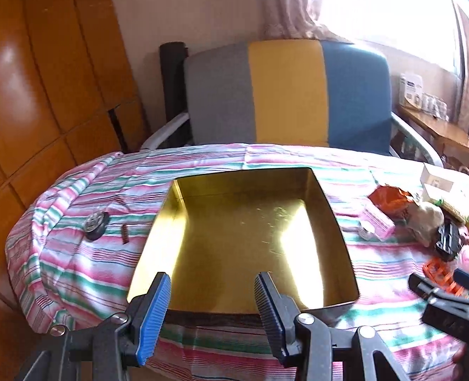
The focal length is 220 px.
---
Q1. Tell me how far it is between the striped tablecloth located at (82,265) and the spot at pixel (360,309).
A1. Approximately 18.4 inches

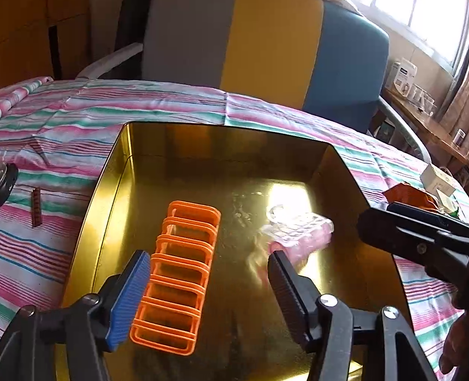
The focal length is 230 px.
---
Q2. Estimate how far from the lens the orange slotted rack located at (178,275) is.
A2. Approximately 6.8 inches

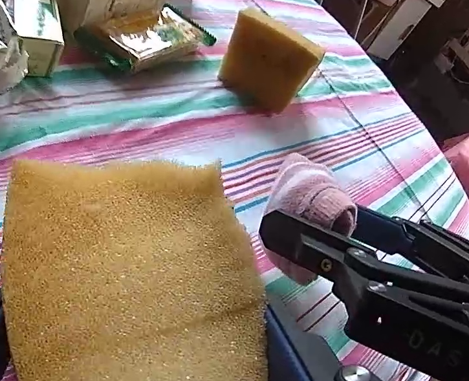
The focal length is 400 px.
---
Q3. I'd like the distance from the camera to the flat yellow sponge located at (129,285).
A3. Approximately 4.0 inches

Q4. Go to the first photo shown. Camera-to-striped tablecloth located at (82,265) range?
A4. Approximately 12.5 inches

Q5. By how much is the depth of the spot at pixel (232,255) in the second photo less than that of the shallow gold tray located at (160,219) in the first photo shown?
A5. 5.1 inches

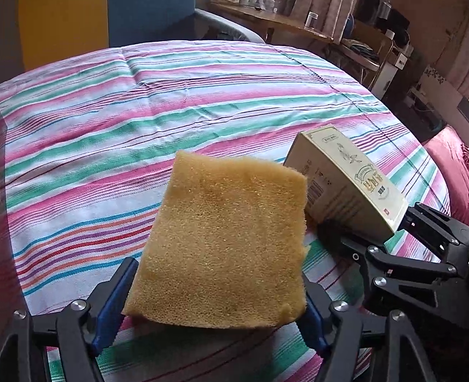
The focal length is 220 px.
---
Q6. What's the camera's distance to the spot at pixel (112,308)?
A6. Approximately 2.7 inches

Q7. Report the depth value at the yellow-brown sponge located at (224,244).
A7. Approximately 3.4 inches

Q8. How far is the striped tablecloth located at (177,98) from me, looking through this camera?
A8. Approximately 9.4 inches

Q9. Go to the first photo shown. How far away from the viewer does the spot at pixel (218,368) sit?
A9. Approximately 7.6 inches

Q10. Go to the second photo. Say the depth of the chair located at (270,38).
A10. Approximately 31.8 inches

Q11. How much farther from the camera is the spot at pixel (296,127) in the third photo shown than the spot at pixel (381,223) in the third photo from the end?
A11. 9.0 inches

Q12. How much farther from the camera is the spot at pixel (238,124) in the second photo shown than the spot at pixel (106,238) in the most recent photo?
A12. 10.2 inches

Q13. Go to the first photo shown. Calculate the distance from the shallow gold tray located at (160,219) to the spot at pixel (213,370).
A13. Approximately 9.8 inches

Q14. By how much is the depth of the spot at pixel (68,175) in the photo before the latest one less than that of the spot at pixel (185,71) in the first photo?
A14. 38.2 inches

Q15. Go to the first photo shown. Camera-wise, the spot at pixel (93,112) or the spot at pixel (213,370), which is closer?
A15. The spot at pixel (213,370)

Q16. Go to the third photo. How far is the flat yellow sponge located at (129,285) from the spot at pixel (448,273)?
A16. Approximately 6.5 inches

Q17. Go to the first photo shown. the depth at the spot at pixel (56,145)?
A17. Approximately 31.0 inches

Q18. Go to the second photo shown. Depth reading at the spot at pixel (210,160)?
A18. Approximately 11.8 inches

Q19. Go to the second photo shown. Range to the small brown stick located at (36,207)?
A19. Approximately 7.8 inches

